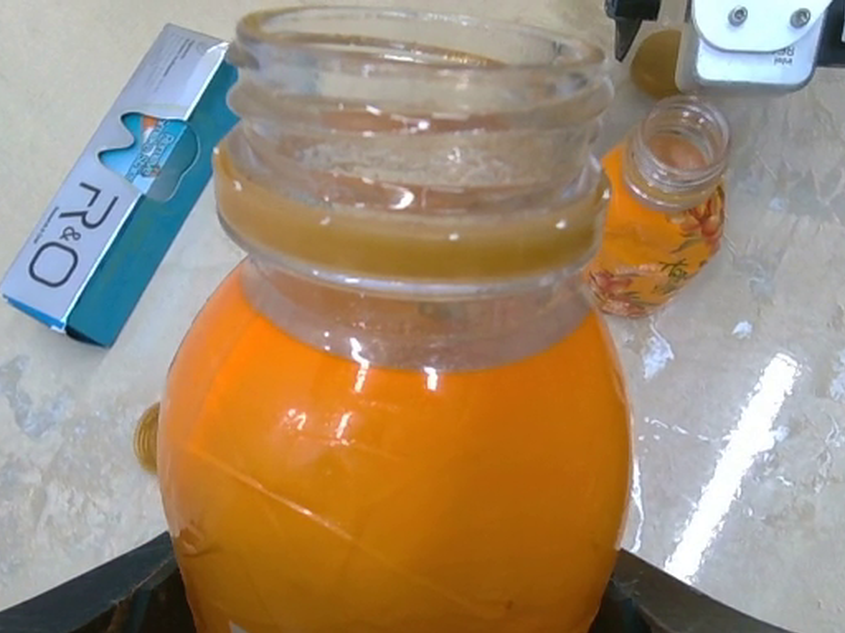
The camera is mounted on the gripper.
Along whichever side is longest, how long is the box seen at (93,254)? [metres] approximately 0.186 m
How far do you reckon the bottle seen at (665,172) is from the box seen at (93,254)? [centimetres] approximately 28.7 cm
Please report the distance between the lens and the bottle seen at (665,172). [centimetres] approximately 24.4 cm
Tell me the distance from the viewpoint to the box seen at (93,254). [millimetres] approximately 341 mm
